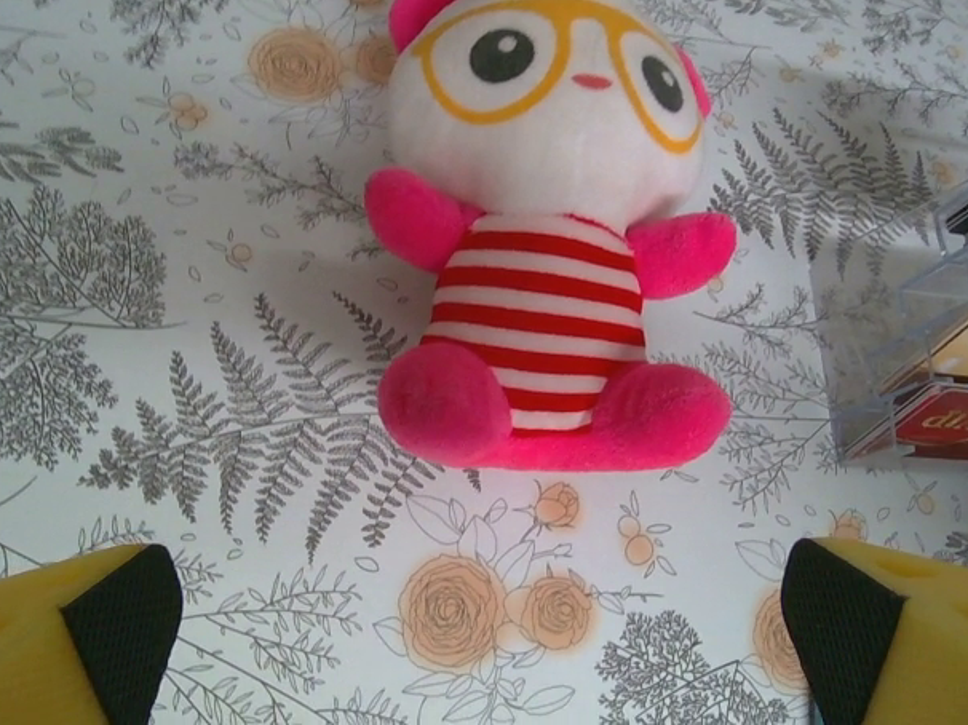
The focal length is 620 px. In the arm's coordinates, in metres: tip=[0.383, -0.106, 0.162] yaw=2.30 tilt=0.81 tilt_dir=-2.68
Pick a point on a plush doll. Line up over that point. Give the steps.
Plush doll: at (548, 114)
Going straight down, the gripper lands at: (374, 558)
Error right in the picture ≈ 0.043 m
Error up in the picture ≈ 0.136 m
Picture right, in the arm's axes = (cos(yaw), sin(yaw)) = (cos(2.30), sin(2.30)) = (-0.666, 0.746)
Picture up, in the arm's axes = (-sin(yaw), cos(yaw)) = (-0.746, -0.666)
Move = error right × picture right + error up × picture up = 0.043 × (-0.666, 0.746) + 0.136 × (-0.746, -0.666) = (-0.130, -0.058) m
Target = tip + move = (0.383, -0.106) + (-0.130, -0.058) = (0.253, -0.164) m
Distance to move = √((-0.130)² + (-0.058)²) = 0.142 m
Lined up to begin with (within 0.02 m)? 0.142 ≥ 0.02, so no
